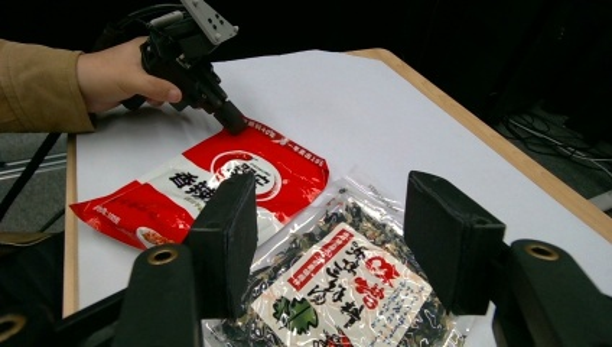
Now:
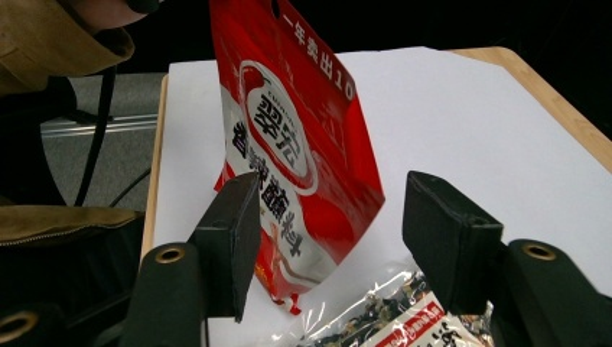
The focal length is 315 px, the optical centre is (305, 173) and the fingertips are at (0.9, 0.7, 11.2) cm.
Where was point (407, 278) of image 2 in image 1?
[320, 216]
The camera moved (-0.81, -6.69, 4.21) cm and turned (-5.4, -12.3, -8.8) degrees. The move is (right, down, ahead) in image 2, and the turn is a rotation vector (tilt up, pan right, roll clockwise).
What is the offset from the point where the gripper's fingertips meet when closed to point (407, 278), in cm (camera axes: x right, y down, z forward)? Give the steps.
Same point in image 1: (320, 216)
Lens distortion: small
With the camera's turn undone = (320, 216) rotated by (5.4, 12.3, 8.8) degrees = (384, 194)
Disparity in y = 194 - 278 = -84 px
Pixels from centre = 194 - 173 = 21 px
Depth = (focal length * move down - pixels from centre * move ahead) / disparity = (315 * (-6.69) - 21 * 4.21) / (-84) = (-2107.35 - 88.41) / (-84) = -2195.76 / (-84) = 26.1 cm
Right of the camera = (x - centre x) * depth / focal length = (407 - 305) * 26.1 / 315 = 8.5 cm
Down from the camera = (y - centre y) * depth / focal length = (278 - 173) * 26.1 / 315 = 8.7 cm
From the fingertips = (right, down, depth) - fingertips = (8.5, 8.7, 26.1) - (0.9, 0.7, 11.2) = (7.6, 8.0, 14.9) cm
Between the fingers? no
